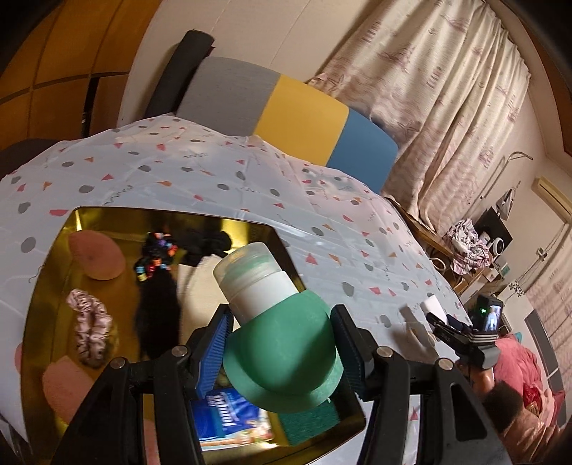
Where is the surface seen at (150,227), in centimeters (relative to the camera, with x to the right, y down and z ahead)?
(-16.1, -2.7, 23.7)

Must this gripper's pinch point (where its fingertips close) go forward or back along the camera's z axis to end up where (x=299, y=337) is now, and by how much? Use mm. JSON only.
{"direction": "back", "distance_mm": 35}

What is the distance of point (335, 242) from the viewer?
0.47 meters

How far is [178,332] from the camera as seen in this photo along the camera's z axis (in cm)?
16.0

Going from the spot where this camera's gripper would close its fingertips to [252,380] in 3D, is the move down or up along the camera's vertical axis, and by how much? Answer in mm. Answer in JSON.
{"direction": "down", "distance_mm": 27}

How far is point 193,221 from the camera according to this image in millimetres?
257

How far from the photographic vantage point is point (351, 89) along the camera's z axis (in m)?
0.91

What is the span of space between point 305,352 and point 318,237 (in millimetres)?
367

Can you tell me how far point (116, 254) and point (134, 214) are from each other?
0.06 meters

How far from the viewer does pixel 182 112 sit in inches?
30.34

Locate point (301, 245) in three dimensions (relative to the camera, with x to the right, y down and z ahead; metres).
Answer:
(0.038, -0.008, 0.398)

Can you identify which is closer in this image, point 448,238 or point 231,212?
point 231,212

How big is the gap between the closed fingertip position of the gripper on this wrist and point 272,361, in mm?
44

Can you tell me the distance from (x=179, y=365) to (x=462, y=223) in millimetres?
2339

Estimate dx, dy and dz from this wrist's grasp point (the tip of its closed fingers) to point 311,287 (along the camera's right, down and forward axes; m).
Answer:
(0.045, 0.021, 0.194)

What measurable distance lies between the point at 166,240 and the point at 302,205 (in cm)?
43.7

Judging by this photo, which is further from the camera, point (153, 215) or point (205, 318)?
point (153, 215)

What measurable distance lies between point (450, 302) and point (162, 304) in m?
0.82

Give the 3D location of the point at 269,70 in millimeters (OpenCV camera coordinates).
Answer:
(-53, -823, 760)

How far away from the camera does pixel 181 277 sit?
199 mm

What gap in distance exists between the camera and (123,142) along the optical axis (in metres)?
0.40

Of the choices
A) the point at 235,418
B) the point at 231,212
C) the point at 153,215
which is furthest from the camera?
the point at 231,212

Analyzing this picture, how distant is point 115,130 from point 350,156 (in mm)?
1011

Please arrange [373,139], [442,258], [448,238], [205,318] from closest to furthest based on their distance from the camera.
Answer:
[205,318]
[373,139]
[442,258]
[448,238]

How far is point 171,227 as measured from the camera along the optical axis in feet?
0.81

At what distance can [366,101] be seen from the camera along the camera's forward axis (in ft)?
3.01

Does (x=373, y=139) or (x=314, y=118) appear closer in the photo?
(x=314, y=118)
